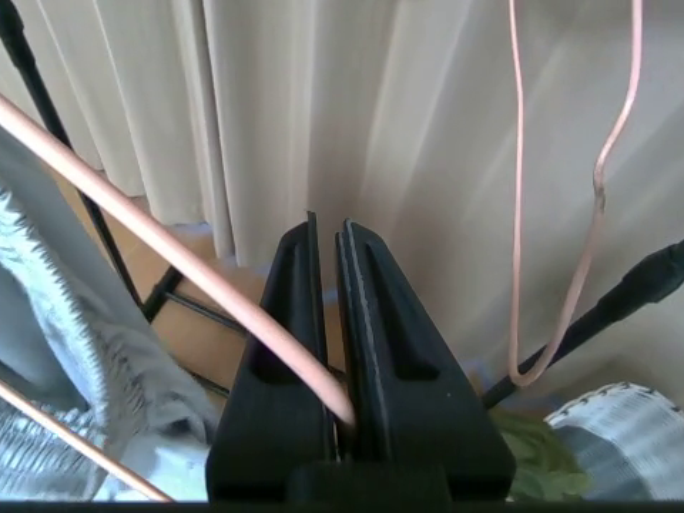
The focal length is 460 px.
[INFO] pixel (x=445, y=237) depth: 0.849 metres
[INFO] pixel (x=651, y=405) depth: 0.724 metres
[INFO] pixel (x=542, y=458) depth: 0.596 metres
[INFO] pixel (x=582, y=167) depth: 0.655 metres
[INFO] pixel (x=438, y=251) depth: 0.890 metres
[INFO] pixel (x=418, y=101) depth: 0.669 metres
